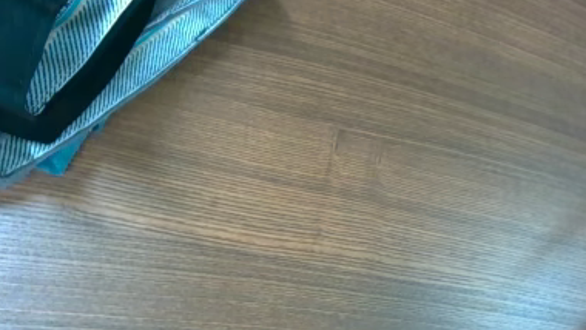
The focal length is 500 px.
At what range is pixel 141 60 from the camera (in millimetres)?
310

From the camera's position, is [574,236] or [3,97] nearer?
[3,97]

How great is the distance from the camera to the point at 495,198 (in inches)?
15.71

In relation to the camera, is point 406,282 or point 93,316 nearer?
point 93,316

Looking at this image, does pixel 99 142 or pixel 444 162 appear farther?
pixel 444 162

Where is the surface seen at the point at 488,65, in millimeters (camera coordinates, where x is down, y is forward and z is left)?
(-85, 420, -168)

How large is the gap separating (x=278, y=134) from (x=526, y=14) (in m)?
0.26

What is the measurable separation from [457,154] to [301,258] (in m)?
0.15

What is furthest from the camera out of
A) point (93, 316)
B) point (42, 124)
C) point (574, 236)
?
point (574, 236)

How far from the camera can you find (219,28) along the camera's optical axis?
0.37 m

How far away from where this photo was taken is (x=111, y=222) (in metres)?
0.33

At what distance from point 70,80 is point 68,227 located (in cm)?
10.9

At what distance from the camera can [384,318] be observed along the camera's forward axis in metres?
0.36

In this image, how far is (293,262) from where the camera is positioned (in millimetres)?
348

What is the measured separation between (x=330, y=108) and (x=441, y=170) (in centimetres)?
10.2

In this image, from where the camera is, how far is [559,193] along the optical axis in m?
0.42

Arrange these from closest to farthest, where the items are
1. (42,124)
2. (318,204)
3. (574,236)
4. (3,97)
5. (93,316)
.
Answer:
(3,97)
(42,124)
(93,316)
(318,204)
(574,236)

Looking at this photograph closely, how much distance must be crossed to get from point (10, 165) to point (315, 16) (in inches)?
8.96

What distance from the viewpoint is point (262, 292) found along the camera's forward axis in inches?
13.35

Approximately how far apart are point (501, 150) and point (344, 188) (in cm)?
14.8

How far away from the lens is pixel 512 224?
399mm

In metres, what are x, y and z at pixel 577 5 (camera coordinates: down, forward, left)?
(-0.153, 0.460, -0.271)

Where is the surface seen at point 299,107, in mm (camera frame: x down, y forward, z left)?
(-41, 371, -6)
